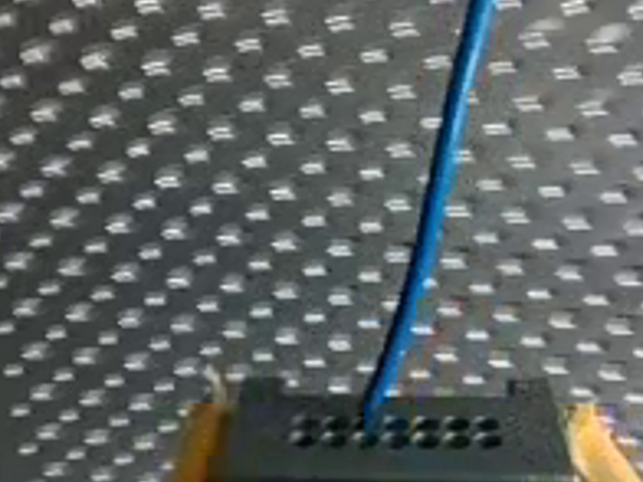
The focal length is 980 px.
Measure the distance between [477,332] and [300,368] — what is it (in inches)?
2.72

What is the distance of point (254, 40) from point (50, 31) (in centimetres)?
6.6

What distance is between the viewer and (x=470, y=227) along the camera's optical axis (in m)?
0.336

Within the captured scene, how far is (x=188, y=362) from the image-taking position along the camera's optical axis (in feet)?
1.266

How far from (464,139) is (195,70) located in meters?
0.090

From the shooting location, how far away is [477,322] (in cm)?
35.3

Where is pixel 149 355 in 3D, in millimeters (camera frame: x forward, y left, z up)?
(384, 66, -44)

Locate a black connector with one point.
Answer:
(398, 470)

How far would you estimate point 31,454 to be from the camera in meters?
0.418

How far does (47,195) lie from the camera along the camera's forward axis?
35.7 centimetres

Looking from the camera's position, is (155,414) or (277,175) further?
(155,414)

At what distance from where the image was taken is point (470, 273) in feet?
1.131

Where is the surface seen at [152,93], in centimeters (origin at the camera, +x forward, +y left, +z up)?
(33.2, 5.5, 4.8)

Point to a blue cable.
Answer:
(437, 188)

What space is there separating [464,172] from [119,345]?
0.151 m

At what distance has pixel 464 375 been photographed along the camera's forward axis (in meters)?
0.365

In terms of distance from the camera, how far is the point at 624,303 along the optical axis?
1.115 ft

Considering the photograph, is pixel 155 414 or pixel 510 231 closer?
pixel 510 231

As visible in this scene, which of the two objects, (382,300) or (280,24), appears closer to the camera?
(280,24)
